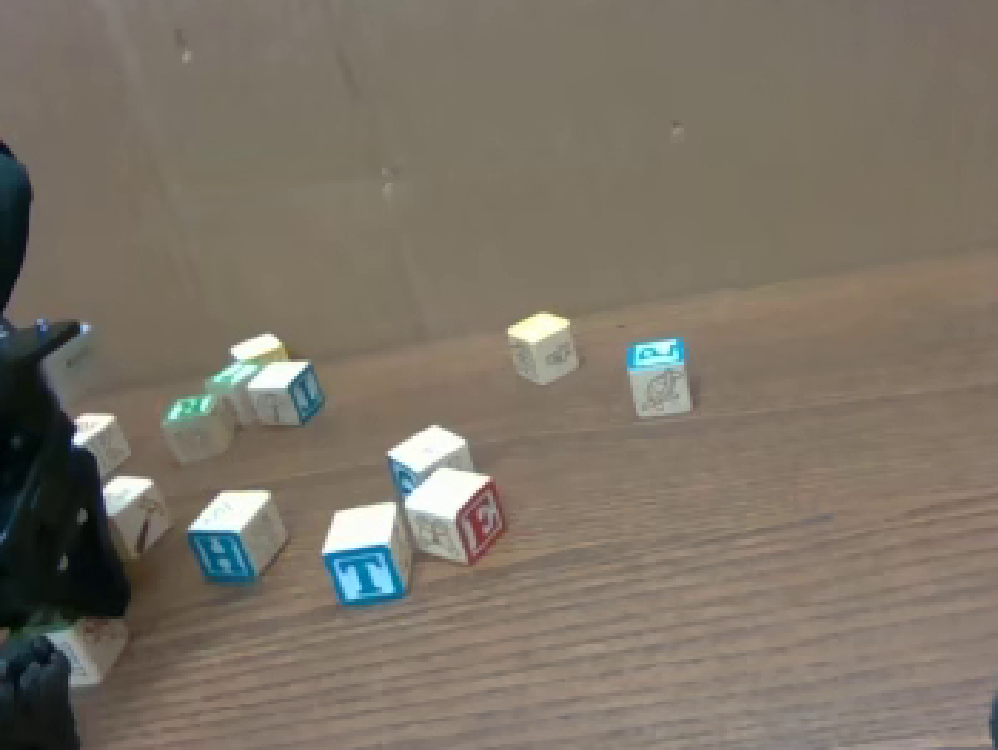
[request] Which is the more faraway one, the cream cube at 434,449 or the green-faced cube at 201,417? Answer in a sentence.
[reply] The green-faced cube lies farther out.
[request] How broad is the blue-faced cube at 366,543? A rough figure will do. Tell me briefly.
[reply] About 0.03 metres across.
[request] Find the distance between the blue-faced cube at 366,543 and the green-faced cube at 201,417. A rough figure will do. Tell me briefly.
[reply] Best guess: 0.21 metres.
